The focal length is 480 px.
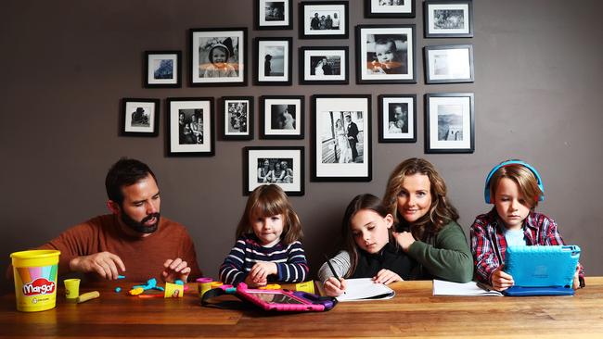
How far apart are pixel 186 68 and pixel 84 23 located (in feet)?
2.11

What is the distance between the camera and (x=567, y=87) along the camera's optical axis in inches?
104

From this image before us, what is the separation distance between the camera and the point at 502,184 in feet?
6.51

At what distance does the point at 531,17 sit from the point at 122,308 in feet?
8.20

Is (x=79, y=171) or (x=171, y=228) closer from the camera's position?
(x=171, y=228)

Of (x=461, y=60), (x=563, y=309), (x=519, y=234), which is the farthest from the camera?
(x=461, y=60)

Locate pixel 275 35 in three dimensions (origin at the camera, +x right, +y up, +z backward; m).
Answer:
(-0.14, 0.75, -2.69)

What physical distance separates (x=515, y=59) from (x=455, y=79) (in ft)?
1.14

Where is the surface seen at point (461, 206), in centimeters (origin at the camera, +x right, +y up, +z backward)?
(87, -20, -264)

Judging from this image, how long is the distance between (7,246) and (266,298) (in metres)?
2.03

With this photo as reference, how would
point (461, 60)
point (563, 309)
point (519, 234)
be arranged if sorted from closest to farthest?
point (563, 309) → point (519, 234) → point (461, 60)

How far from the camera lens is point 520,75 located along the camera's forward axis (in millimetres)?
2652

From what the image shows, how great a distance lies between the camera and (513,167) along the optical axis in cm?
201

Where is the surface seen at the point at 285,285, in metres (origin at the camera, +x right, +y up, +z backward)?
(-0.06, -0.42, -1.73)

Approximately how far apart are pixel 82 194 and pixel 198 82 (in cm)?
91

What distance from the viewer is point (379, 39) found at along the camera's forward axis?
266cm

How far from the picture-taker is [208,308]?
4.73 feet

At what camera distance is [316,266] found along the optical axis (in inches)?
105

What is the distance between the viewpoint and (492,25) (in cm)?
266

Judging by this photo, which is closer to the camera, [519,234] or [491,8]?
[519,234]

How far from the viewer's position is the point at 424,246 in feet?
6.68

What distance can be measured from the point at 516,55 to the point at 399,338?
205 centimetres

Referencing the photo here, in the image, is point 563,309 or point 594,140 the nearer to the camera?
point 563,309
